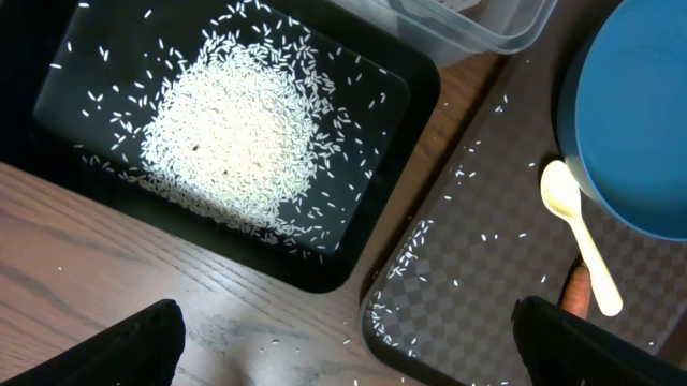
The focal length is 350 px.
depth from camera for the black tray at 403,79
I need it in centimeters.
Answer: 27.5 cm
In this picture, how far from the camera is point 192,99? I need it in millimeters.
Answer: 261 mm
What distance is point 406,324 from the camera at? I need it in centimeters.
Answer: 30.2 cm
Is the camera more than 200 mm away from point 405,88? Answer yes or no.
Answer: Yes
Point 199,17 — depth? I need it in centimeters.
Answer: 25.5 cm
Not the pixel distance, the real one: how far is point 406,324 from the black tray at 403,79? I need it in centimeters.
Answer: 20.5 cm
